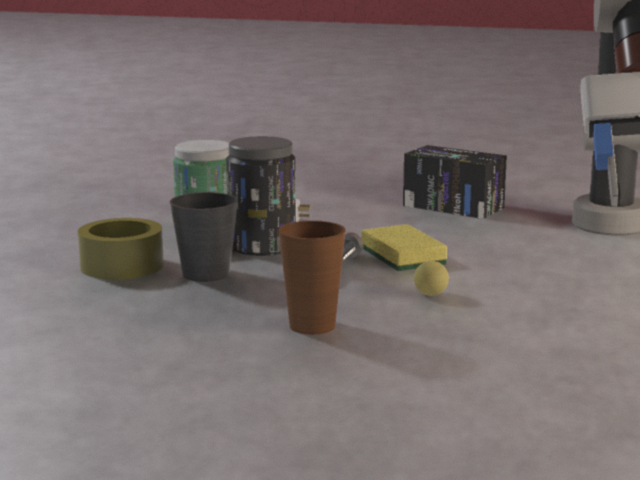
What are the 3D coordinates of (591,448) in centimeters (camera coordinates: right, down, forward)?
(22.5, 17.3, 93.6)

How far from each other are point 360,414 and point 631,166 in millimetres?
695

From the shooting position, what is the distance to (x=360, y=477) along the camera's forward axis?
35.02 inches

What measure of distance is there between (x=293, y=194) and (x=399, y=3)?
106.74 inches

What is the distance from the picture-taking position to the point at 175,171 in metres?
1.611

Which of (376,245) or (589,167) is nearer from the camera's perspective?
(376,245)

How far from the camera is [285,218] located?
56.39 inches

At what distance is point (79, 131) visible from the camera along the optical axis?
7.231ft

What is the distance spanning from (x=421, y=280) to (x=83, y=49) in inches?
92.56

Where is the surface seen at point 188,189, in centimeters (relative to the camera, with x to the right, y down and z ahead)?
(-18.6, -7.1, 159.9)

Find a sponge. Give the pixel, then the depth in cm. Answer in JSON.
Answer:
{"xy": [403, 246], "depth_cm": 139.3}

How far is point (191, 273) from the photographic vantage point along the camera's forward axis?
134.2 centimetres

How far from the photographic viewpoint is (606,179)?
152.4cm

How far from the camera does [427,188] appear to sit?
1.638 metres

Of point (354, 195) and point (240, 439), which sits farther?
point (354, 195)

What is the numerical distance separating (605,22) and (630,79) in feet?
0.288

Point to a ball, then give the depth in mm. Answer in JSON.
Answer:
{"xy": [431, 278], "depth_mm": 1272}

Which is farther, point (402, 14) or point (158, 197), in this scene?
point (402, 14)

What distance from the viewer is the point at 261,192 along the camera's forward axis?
140.9 centimetres
